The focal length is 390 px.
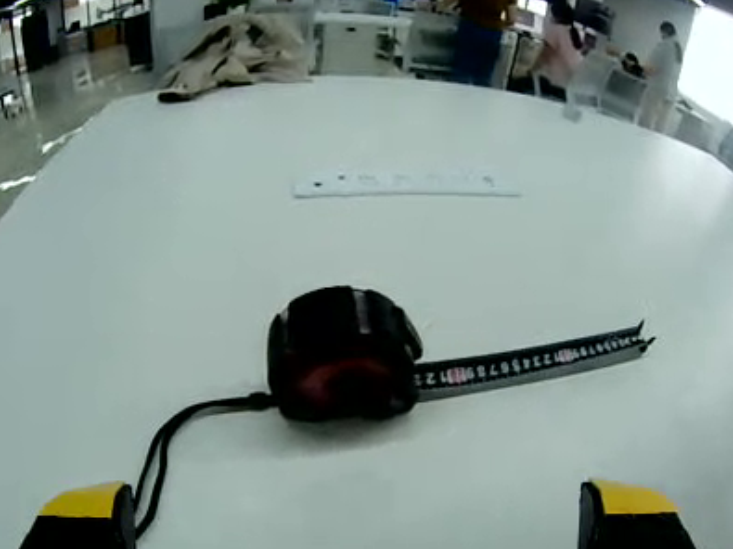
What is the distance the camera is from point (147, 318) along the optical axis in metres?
0.289

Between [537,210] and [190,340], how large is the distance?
428mm

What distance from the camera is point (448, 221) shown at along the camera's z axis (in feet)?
1.400

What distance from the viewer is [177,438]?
0.219m

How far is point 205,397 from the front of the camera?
0.244m

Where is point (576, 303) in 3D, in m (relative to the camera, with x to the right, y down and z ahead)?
(0.204, 0.026, 0.346)

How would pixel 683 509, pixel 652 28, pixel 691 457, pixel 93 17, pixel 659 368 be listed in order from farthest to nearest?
1. pixel 93 17
2. pixel 652 28
3. pixel 659 368
4. pixel 691 457
5. pixel 683 509

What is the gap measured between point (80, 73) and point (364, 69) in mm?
3860

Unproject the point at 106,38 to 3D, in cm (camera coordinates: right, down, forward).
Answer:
(-371.4, -344.5, 398.0)

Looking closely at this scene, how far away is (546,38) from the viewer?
247.5cm

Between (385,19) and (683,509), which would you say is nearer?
(683,509)

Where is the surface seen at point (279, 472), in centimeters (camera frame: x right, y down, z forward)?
(-5.3, 11.8, 21.2)

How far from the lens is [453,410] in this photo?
0.254 meters

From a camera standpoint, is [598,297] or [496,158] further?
[496,158]

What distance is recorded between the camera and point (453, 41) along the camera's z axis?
2.661 m

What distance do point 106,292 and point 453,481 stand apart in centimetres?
32.6

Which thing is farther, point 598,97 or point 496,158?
point 598,97

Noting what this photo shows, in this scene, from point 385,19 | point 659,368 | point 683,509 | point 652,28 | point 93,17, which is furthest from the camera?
point 93,17

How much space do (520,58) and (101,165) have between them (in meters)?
3.406

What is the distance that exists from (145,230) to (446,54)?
10.477 ft

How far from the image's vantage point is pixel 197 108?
0.682 meters

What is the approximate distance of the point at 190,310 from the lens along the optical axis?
301mm

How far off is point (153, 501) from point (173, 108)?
2.444ft
